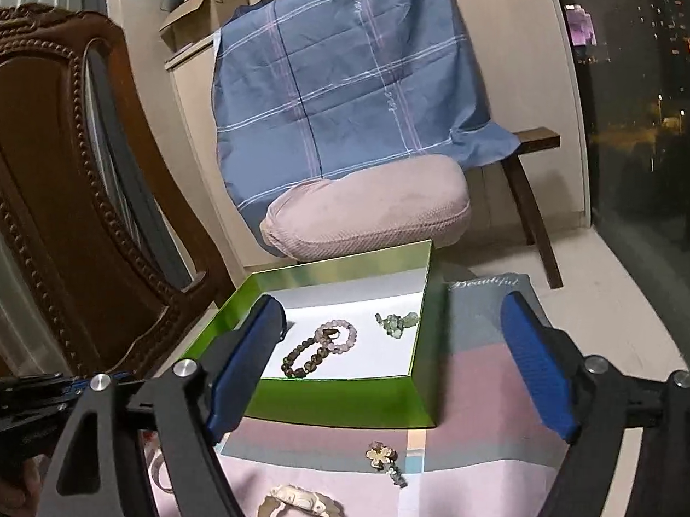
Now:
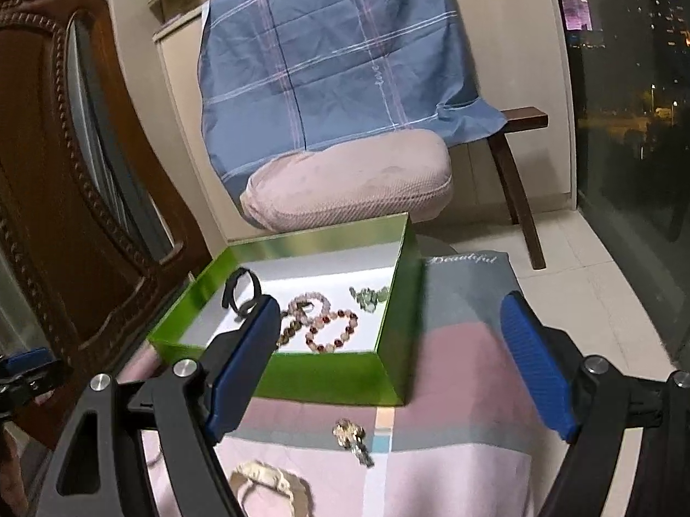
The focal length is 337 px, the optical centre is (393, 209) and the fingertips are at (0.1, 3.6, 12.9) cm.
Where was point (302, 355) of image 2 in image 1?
[332, 381]
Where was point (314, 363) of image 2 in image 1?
[345, 388]
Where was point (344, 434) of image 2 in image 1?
[377, 456]
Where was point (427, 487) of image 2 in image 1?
[459, 502]
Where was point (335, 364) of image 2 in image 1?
[365, 388]
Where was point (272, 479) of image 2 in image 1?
[308, 502]
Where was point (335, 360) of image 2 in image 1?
[364, 384]
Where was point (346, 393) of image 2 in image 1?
[378, 417]
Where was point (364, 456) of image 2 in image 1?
[398, 477]
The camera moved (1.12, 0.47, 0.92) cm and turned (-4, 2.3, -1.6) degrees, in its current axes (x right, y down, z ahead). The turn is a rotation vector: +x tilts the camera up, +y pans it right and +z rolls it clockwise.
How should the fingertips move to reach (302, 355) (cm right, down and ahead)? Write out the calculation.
Match in image 1: (332, 381)
Lens distortion: too large to triangulate
Depth by eye ≈ 22.6 cm
Right of the camera ≈ -6.7 cm
Down from the camera ≈ 10.8 cm
From the fingertips = (right, down, depth) - fingertips = (-6.7, 10.8, 22.6) - (0.1, 3.6, 12.9) = (-6.8, 7.2, 9.7) cm
Between the fingers? no
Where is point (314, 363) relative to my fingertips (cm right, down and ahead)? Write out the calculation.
Match in image 1: (345, 388)
Lens distortion: too large to triangulate
Depth by eye ≈ 22.8 cm
Right of the camera ≈ -5.9 cm
Down from the camera ≈ 11.5 cm
From the fingertips = (right, down, depth) - fingertips = (-5.9, 11.5, 22.8) - (0.1, 3.6, 12.9) = (-6.0, 7.9, 9.9) cm
Between the fingers? no
